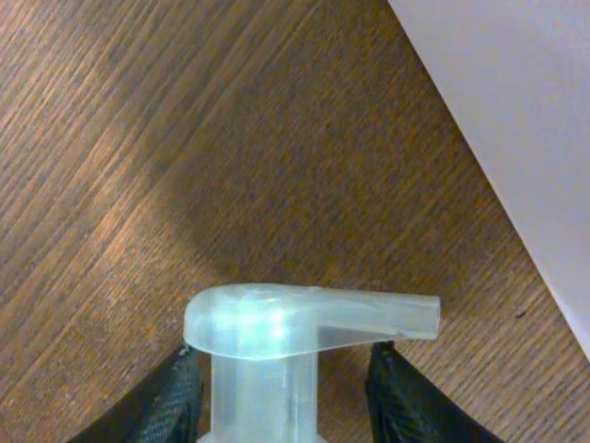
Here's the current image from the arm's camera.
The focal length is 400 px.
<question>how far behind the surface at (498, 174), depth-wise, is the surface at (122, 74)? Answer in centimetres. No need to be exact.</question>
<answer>2 centimetres</answer>
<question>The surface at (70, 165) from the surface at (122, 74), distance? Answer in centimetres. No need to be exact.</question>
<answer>3 centimetres</answer>
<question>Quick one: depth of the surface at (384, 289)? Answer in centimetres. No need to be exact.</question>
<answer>11 centimetres</answer>
